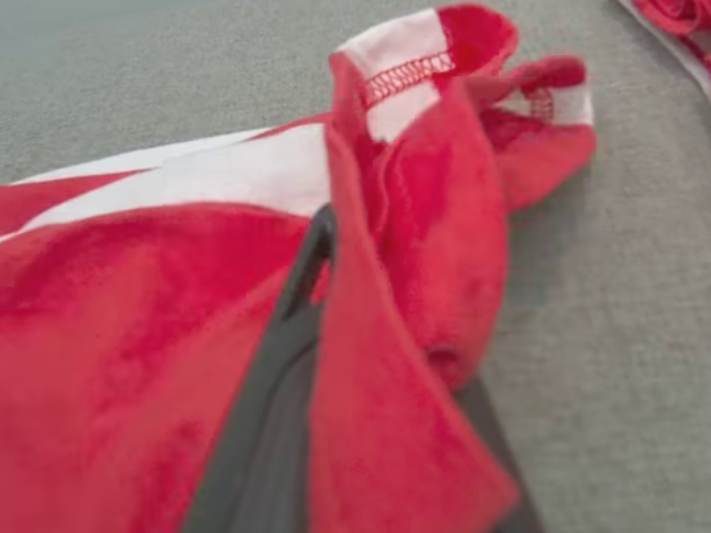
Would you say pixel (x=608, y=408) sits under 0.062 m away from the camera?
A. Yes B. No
B.
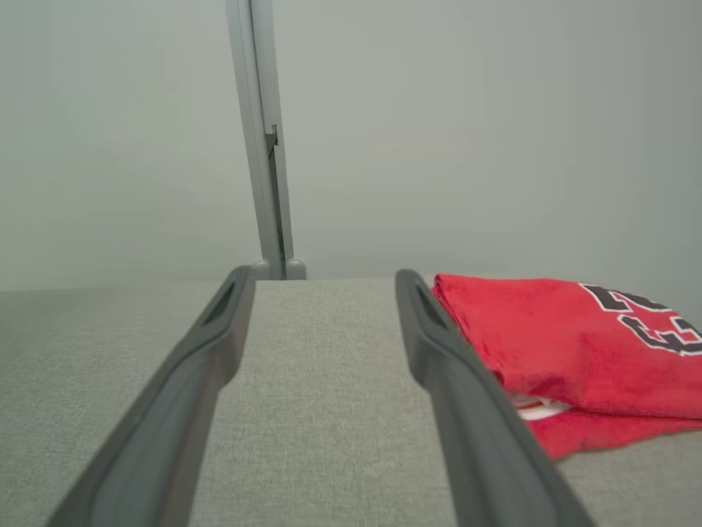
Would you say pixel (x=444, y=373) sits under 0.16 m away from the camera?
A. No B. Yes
B.
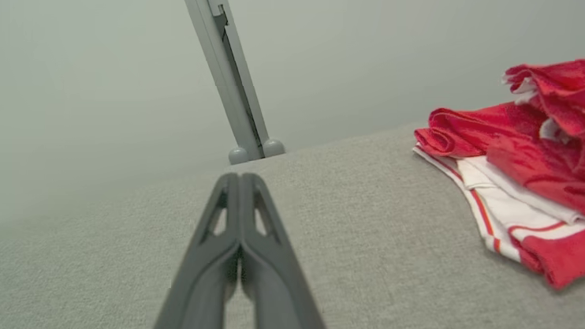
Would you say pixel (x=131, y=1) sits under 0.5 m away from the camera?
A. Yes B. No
B.
